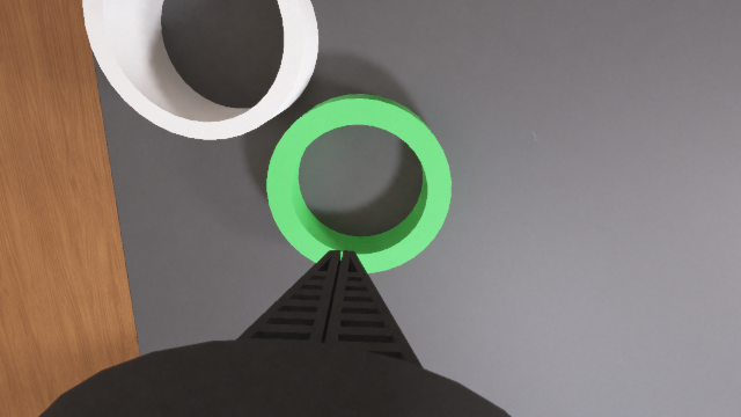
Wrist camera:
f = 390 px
**Question:** Lining up with the roll of tape at (163, 89) — what's the left/right and up/down move for the gripper? Report lengths in cm.
**Answer:** 9.4 cm left; 4.7 cm up.

**Question:** What do the fingertips have to move, sideways, up/down and forward/back, to reach pixel (140, 104)? Report lengths in cm.
**Answer:** 9.5 cm left; 4.3 cm up; 6.4 cm forward.

**Question:** Quick one: gripper-relative move to pixel (664, 355), all three components? Report lengths in cm.
**Answer:** 22.2 cm right; 14.2 cm down; 10.9 cm forward.

